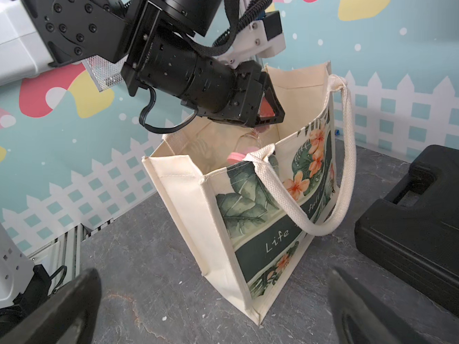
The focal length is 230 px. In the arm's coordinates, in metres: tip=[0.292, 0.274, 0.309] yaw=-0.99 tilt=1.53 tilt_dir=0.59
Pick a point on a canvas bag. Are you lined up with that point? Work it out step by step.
Canvas bag: pixel (212, 227)
Going straight down, the gripper lands: below the image
Offset right in the image ≈ -0.035 m
Offset up in the image ≈ 0.132 m
Image right, in the arm's axes = (cos(yaw), sin(yaw)) = (cos(-0.99), sin(-0.99)) = (0.549, -0.836)
Image up, in the arm's axes = (-sin(yaw), cos(yaw)) = (0.836, 0.549)
Move = offset right × image right + offset up × image up = -0.035 × (0.549, -0.836) + 0.132 × (0.836, 0.549) = (0.091, 0.102) m
Target = tip + move = (0.292, 0.274) + (0.091, 0.102) = (0.383, 0.376) m
Distance to move = √(0.091² + 0.102²) = 0.137 m
Lined up (within 0.02 m)? 0.137 ≥ 0.02, so no
